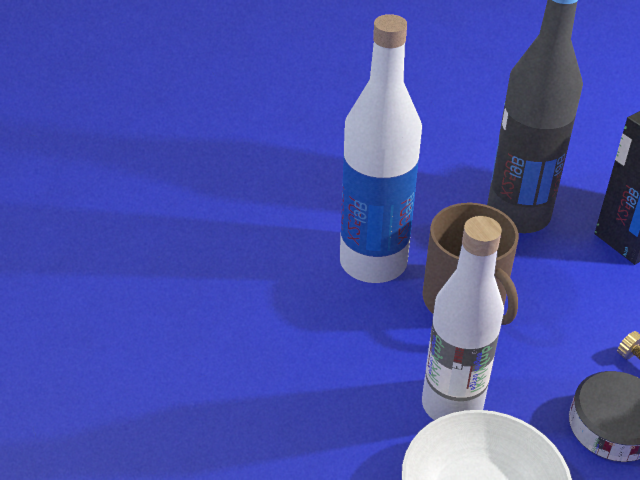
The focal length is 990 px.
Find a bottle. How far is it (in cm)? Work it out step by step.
Position in the image: (380, 164)
Edge pixels: (344, 145), (418, 151)
Size in the image = sqrt((418 - 344)^2 + (151 - 145)^2) = 74 px
Actual size: about 7.3 cm
Depth = focal length * actual size / size in the image = 990 * 7.3 / 74 = 97.7 cm
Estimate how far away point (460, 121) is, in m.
1.290
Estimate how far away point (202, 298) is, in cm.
105.8
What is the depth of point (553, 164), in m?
1.073
